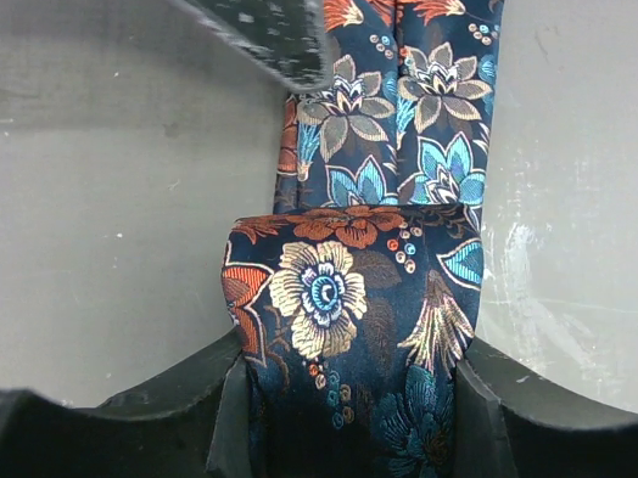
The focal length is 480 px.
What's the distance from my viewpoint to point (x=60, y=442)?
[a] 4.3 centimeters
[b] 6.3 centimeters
[a]

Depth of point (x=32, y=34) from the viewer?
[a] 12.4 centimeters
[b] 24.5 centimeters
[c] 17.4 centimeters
[c]

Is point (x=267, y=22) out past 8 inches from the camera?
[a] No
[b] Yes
[a]

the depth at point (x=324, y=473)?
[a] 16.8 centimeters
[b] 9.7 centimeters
[b]

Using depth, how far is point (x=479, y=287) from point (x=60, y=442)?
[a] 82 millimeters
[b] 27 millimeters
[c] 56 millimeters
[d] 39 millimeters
[a]

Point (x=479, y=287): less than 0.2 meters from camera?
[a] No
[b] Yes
[b]

